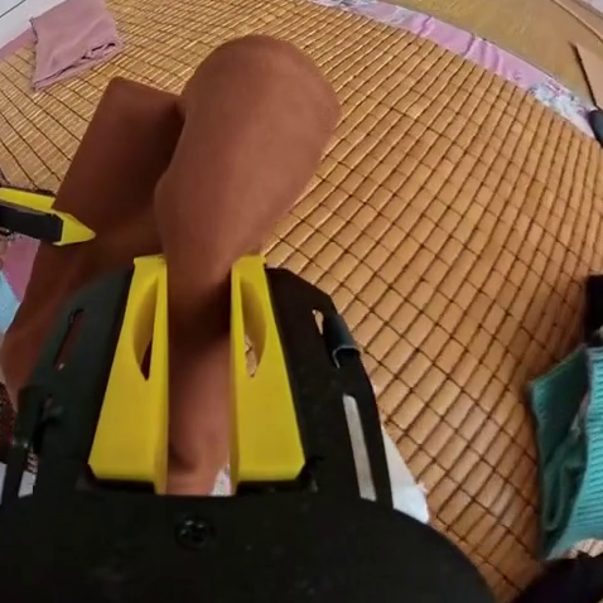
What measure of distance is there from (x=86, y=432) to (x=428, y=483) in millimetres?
371

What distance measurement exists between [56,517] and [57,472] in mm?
12

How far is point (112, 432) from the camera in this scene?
6.1 cm

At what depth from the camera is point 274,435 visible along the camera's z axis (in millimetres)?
70

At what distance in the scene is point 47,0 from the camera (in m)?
0.704

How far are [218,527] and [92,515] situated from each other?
0.065 ft

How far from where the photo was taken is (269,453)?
0.219 ft

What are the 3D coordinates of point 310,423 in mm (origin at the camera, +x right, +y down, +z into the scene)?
(3, 25, 73)

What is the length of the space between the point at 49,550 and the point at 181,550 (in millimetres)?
20

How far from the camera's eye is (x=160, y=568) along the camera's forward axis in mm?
41

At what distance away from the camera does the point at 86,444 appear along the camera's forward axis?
57 mm

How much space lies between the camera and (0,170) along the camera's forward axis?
474 millimetres

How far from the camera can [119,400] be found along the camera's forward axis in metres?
0.067

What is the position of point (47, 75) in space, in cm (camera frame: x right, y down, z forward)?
(-55.8, -52.2, 55.9)

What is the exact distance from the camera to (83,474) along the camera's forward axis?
0.053 m

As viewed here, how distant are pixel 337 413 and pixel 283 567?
1.37 inches

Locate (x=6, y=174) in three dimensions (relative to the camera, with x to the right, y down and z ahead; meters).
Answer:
(-0.528, -0.226, 0.465)

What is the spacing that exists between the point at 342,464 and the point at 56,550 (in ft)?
0.171
